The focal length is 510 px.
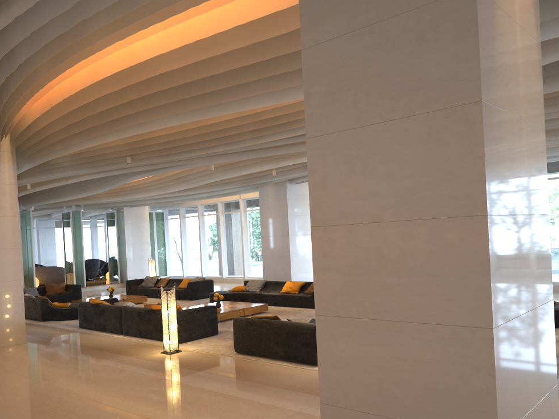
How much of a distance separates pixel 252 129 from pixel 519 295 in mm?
6272

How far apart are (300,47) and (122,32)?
1.82 m

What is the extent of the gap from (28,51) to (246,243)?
53.6 ft

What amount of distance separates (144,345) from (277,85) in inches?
214

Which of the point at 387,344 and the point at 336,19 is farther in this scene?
the point at 336,19

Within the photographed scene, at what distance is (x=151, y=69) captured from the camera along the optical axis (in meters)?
6.27

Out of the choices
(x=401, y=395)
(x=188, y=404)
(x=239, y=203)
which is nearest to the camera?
(x=401, y=395)

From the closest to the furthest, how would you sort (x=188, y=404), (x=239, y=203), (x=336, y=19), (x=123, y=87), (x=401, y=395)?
(x=401, y=395) → (x=336, y=19) → (x=188, y=404) → (x=123, y=87) → (x=239, y=203)

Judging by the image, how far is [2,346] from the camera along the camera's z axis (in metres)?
9.69

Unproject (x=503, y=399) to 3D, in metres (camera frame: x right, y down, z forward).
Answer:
(1.26, 1.07, 2.75)

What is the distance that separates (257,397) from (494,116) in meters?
4.13

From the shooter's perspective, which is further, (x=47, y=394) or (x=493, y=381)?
(x=47, y=394)

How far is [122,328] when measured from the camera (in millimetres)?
10194

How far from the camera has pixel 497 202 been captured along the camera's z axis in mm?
2861

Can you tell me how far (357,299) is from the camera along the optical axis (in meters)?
3.30

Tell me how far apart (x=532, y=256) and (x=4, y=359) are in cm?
850

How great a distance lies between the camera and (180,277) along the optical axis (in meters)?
23.9

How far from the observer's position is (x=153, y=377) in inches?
268

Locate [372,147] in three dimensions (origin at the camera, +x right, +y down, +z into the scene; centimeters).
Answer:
(59, -40, 324)

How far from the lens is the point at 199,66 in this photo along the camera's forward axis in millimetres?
6154

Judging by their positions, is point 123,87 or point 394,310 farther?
point 123,87

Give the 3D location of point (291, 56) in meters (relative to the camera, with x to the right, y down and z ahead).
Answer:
(0.14, -1.70, 5.75)

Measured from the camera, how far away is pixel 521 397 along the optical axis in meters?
2.98
